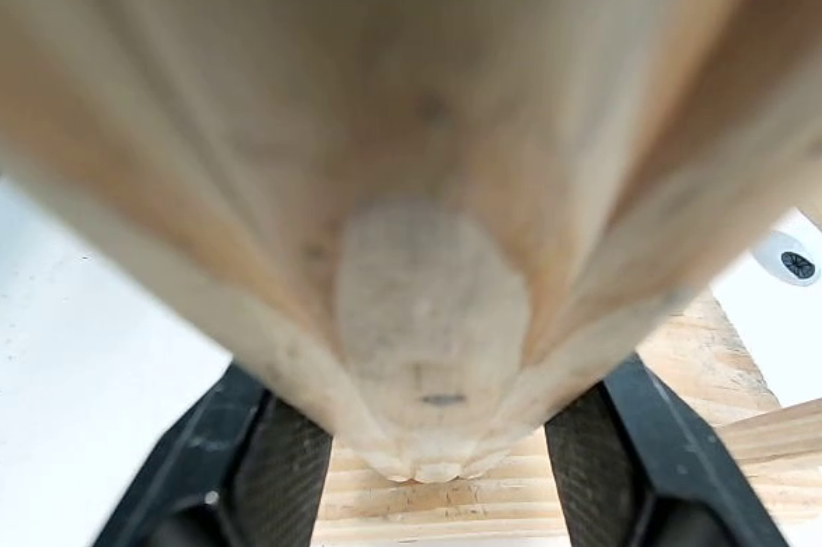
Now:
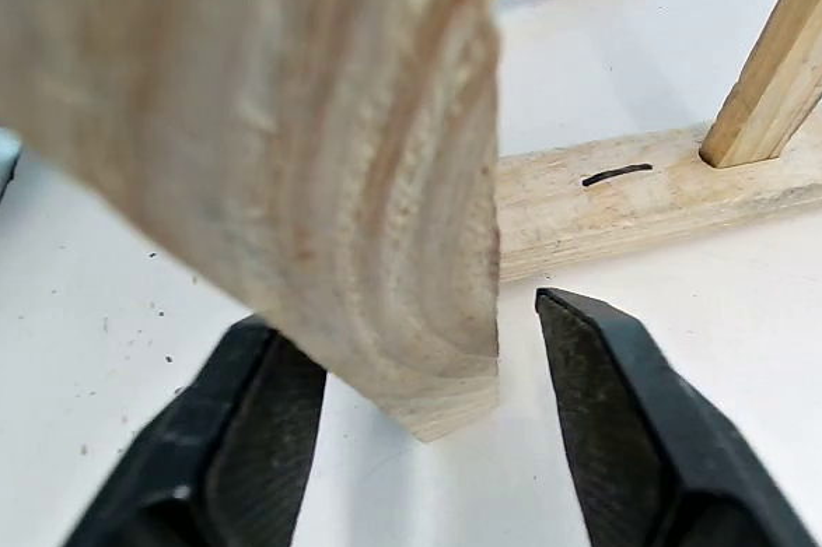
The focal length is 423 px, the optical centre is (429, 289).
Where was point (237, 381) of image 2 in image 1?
on the gripper
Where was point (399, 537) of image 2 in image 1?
out of view
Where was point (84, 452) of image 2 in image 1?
out of view
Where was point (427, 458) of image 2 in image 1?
out of view
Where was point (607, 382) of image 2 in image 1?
on the gripper
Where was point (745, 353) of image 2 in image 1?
out of view
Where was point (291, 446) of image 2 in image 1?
on the gripper
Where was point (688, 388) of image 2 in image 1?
on the gripper
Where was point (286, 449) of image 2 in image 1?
on the gripper
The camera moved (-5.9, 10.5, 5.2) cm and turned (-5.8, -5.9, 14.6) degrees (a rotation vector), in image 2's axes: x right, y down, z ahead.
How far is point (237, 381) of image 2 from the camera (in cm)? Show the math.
Match in image 1: it moves with the camera, so can't triangulate
Depth by eye ≈ 6.2 cm
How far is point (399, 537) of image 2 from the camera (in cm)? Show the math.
Match in image 1: out of view, so can't triangulate
Depth by eye ≈ 10.8 cm
